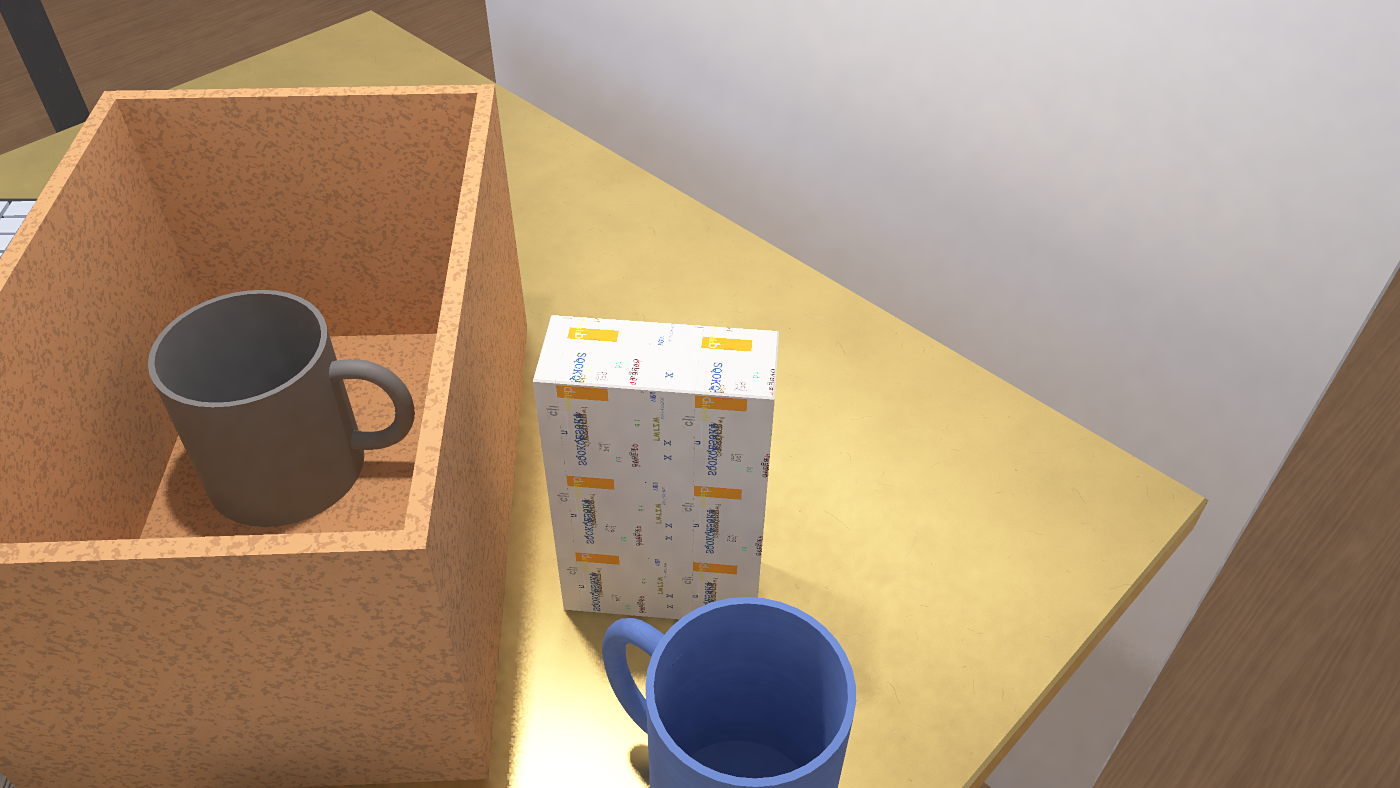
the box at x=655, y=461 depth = 46.7 centimeters
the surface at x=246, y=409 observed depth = 52.4 centimeters
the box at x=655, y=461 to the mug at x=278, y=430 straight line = 20.2 centimeters
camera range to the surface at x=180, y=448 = 62.3 centimeters
